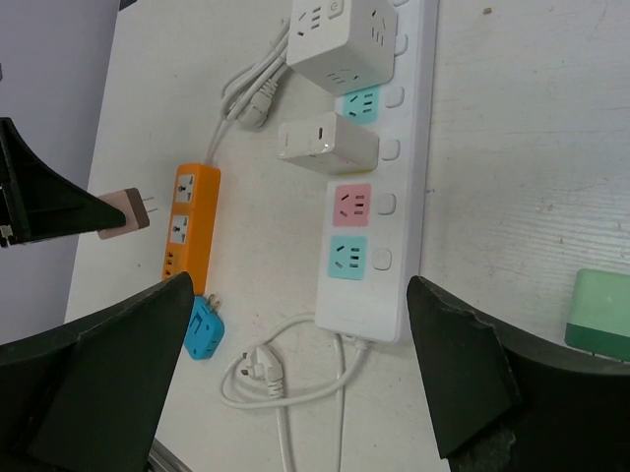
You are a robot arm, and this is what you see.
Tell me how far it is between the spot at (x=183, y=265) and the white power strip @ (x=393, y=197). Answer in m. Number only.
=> 0.273
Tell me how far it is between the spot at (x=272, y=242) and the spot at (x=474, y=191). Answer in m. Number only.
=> 0.207
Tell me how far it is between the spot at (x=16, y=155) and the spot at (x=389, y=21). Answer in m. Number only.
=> 0.319
